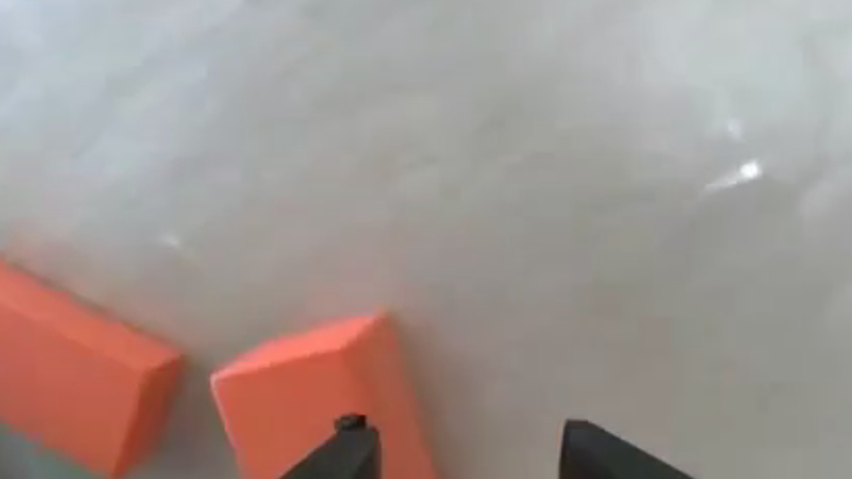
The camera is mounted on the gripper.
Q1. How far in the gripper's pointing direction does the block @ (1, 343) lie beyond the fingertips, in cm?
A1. I'd say 4.1 centimetres.

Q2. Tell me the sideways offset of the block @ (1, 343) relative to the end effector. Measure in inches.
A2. 4.0 inches to the left, approximately.

